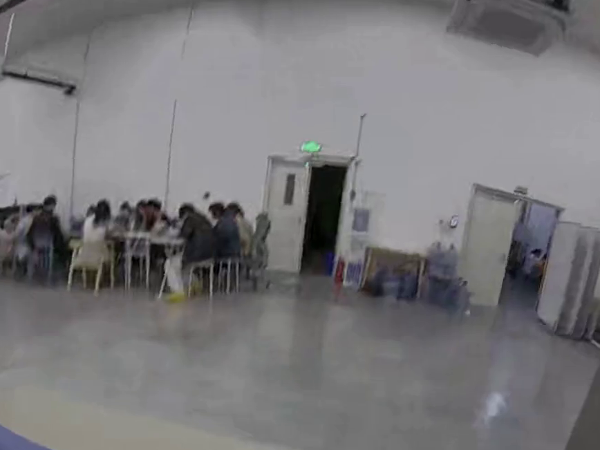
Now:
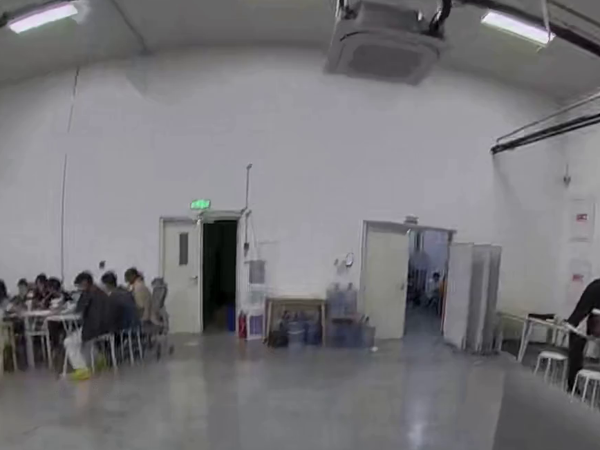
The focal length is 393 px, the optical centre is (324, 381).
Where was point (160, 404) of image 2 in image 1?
[253, 333]
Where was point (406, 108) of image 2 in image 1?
[524, 77]
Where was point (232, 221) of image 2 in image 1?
[341, 168]
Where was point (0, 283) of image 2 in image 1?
[104, 204]
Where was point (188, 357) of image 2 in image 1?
[283, 294]
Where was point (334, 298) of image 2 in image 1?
[435, 256]
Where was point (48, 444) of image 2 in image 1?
[140, 356]
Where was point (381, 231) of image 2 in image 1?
[490, 197]
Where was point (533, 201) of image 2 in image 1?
out of view
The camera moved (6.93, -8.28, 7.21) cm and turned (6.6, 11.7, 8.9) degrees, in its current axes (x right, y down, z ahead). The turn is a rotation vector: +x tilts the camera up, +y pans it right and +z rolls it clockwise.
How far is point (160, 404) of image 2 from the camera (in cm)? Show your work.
Same point in image 1: (253, 333)
Lens distortion: too large to triangulate
Depth ≈ 361.2 cm
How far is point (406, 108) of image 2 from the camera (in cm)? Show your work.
Same point in image 1: (524, 77)
Lens distortion: too large to triangulate
Depth ≈ 597.8 cm
